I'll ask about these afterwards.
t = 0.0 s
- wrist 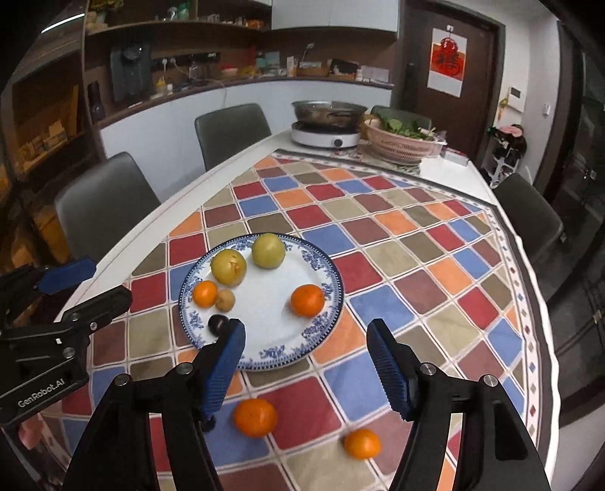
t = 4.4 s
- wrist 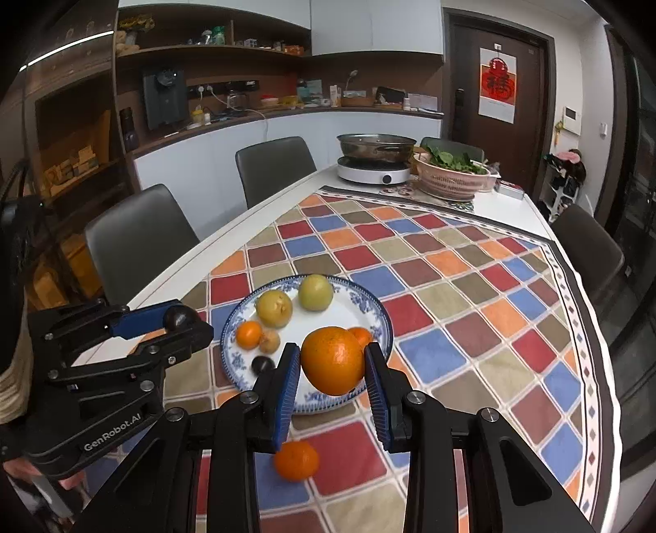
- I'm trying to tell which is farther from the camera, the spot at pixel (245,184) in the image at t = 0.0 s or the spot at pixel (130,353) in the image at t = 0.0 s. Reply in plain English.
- The spot at pixel (245,184) in the image at t = 0.0 s sits farther back.
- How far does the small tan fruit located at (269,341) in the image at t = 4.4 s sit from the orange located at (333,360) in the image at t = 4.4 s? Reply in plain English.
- Just about 198 mm.
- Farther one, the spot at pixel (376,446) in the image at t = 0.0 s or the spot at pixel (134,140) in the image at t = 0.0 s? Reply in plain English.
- Farther: the spot at pixel (134,140) in the image at t = 0.0 s
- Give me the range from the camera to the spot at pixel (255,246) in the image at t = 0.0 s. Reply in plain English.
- 314 mm.
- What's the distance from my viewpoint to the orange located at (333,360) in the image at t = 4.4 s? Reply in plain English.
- The orange located at (333,360) in the image at t = 4.4 s sits about 101 mm away.
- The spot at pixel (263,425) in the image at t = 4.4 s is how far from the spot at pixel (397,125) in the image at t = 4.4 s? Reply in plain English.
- Straight line: 1977 mm.
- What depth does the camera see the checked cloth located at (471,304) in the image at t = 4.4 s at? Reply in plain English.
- That's 347 mm.
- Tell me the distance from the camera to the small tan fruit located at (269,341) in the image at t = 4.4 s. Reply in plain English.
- 282 mm from the camera.
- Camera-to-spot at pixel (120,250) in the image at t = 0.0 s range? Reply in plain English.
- It's roughly 358 mm from the lens.
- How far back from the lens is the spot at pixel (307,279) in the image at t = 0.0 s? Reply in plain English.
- Somewhere near 315 mm.
